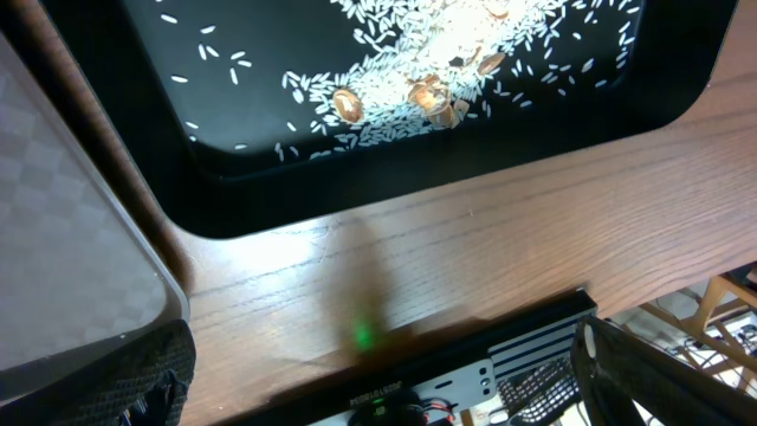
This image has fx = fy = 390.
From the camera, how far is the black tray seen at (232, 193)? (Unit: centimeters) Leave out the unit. 20.2
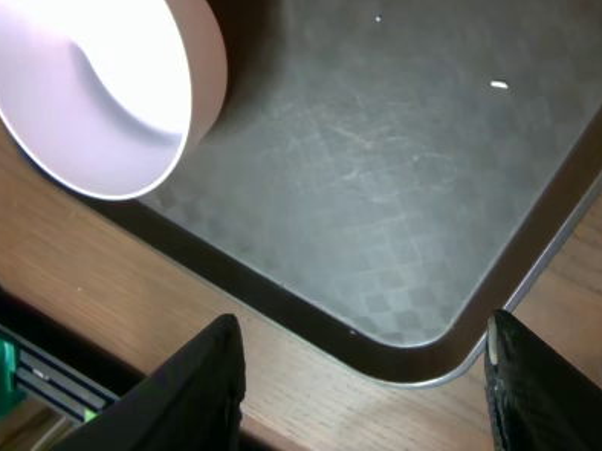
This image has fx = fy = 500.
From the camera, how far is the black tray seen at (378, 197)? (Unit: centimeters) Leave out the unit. 23.8
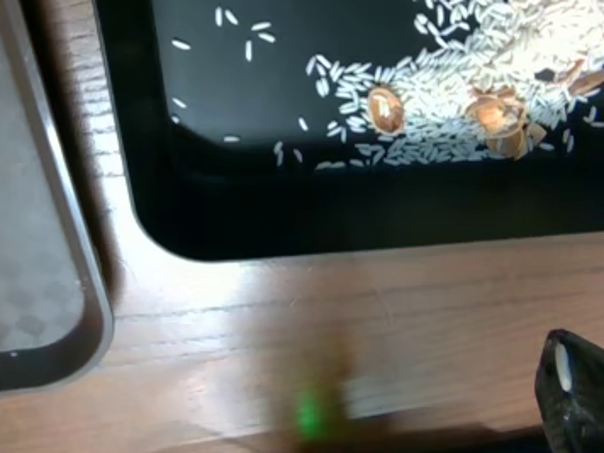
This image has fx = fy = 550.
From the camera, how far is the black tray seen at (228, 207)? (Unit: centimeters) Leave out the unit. 21.3
